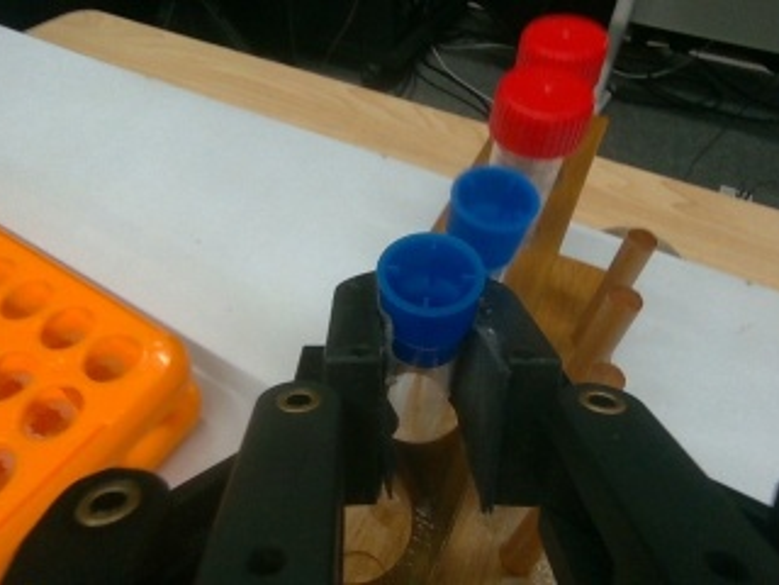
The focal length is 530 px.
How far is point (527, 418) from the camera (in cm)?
7.6
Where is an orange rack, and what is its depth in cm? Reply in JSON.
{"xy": [25, 388], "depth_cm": 15.9}
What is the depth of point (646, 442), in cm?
6.2
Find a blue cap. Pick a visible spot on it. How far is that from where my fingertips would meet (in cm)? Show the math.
Where the fingertips would meet: at (408, 332), depth: about 11.2 cm
Blue cap: at (429, 274), depth: about 8.3 cm
Forward = object depth - fingertip depth = 8.3 - 11.2 = -2.9 cm
Right of the fingertips: about 0.1 cm
Down from the fingertips: about -1.1 cm
Total distance = sqrt(forward^2 + right^2 + down^2) = sqrt((-2.9)^2 + 0.1^2 + (-1.1)^2) = 3.1 cm
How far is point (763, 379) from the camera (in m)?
0.21
